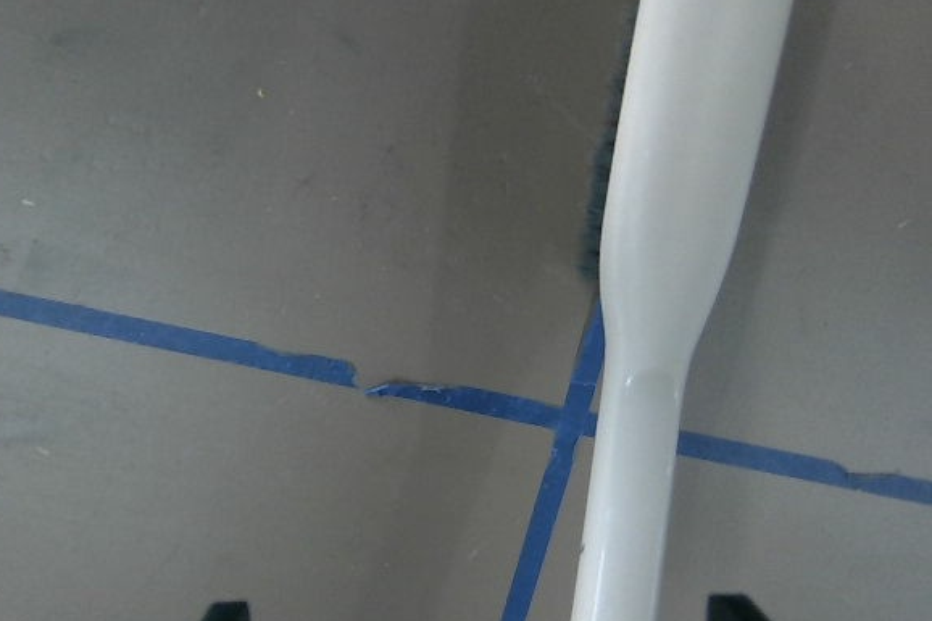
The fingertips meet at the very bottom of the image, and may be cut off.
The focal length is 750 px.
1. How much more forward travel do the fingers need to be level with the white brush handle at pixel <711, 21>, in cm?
5.1 centimetres
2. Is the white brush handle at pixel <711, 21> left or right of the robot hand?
right
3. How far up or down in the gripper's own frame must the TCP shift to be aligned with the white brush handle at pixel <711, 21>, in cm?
up 13.8 centimetres
